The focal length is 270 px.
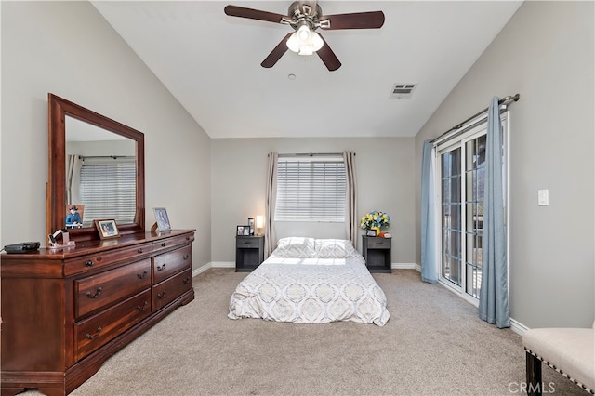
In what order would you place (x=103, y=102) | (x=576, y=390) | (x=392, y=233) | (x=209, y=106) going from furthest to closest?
1. (x=392, y=233)
2. (x=209, y=106)
3. (x=103, y=102)
4. (x=576, y=390)

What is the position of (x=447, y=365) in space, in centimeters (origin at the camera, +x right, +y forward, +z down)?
(112, 204, 125)

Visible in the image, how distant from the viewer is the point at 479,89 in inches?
124

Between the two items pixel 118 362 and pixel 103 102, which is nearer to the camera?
pixel 118 362

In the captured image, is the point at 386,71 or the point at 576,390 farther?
the point at 386,71

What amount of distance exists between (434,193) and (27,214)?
15.8 ft

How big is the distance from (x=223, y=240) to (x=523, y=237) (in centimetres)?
455

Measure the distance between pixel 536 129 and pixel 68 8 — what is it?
14.0 feet

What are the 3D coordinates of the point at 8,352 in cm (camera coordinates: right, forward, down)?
(-188, 178, 101)

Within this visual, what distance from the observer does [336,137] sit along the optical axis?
521cm

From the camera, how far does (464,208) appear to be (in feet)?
11.7

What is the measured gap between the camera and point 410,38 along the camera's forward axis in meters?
2.95

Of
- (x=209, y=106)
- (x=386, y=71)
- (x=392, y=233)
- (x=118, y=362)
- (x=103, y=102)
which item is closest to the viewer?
(x=118, y=362)

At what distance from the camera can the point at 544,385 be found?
1.82 m

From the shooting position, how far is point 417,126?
4.81 metres

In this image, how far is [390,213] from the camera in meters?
5.13

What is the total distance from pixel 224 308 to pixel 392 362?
194cm

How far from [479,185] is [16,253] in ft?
14.1

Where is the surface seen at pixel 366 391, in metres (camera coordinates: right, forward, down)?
(0.45, 1.76, 1.25)

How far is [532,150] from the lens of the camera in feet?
7.95

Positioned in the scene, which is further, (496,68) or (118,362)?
(496,68)

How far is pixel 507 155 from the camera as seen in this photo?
2729 mm

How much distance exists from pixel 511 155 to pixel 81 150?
4.10 metres
